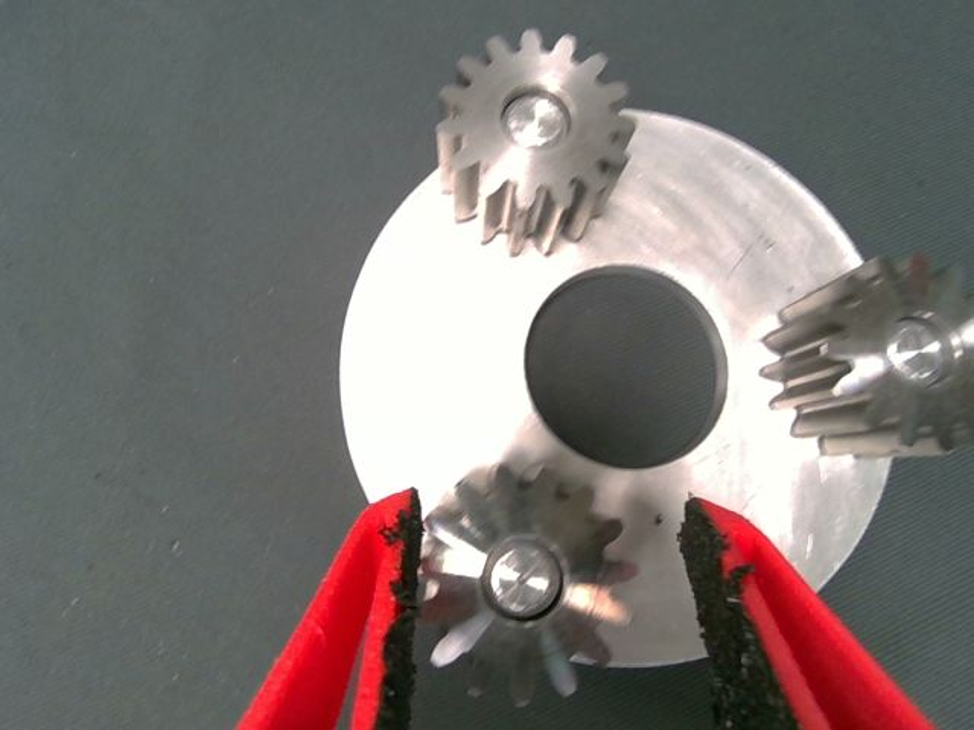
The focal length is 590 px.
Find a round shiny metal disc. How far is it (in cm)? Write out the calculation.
Position in the image: (705, 213)
Opposite edges: (397, 211), (863, 530)
Size in the image = √((863 − 397)² + (530 − 211)²) = 565 px
Real size ≈ 13.7 cm
Distance = focal length × real size ÷ size in the image = 590 × 13.7 ÷ 565 = 14.3 cm
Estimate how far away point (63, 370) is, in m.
0.137
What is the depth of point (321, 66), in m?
0.156
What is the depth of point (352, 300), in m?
0.143
